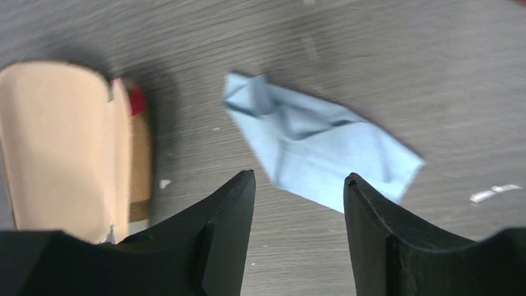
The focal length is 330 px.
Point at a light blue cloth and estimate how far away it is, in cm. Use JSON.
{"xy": [315, 143], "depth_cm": 20.1}
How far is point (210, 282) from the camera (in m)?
0.081
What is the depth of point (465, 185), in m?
0.211
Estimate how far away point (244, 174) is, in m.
0.142
